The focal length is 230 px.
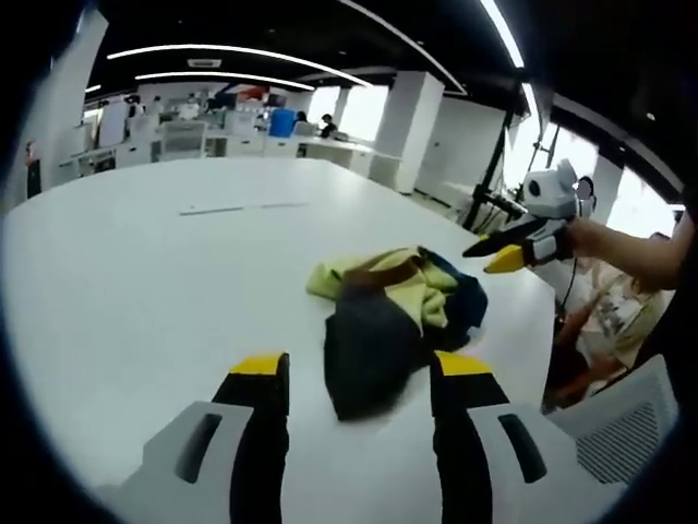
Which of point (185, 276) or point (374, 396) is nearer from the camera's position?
point (374, 396)

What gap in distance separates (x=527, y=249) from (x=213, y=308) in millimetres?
345

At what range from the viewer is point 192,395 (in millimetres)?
116

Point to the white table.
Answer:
[143, 283]

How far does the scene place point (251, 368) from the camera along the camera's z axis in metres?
0.08

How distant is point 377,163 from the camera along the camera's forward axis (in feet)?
13.97

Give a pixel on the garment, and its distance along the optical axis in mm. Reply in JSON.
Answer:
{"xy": [387, 324], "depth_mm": 188}

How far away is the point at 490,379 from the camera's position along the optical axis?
0.08 m

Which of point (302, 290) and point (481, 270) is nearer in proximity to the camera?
point (302, 290)

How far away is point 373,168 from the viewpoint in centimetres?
433.9

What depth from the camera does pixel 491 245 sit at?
285mm

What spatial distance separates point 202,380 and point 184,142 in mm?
2242

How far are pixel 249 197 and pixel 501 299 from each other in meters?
0.56

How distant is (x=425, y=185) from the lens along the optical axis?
5.03m

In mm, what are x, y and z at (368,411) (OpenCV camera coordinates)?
(7, 122, 154)

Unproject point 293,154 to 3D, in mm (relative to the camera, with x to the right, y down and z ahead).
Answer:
(-718, -1125, 2301)

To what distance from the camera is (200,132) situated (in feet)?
4.85

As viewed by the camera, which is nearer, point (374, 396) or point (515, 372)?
point (374, 396)

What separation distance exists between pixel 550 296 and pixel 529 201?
0.35 m
